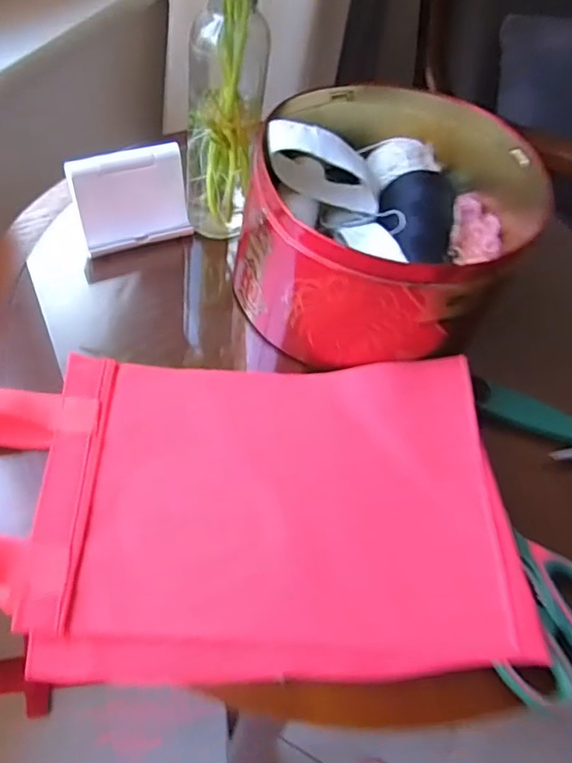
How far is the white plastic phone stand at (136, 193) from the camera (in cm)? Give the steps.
Edges: (71, 198), (183, 171)
Real size: about 9.8 cm
Size in pixels = sqrt((183 - 71)^2 + (198 - 171)^2) = 115 px
Focal length: about 560 px
Distance = focal length * real size / size in pixels = 560 * 9.8 / 115 = 47.7 cm
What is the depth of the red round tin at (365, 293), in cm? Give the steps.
Edges: (242, 219), (549, 219)
Real size: about 23.6 cm
Size in pixels = 549 - 242 = 307 px
Distance = focal length * real size / size in pixels = 560 * 23.6 / 307 = 43.0 cm
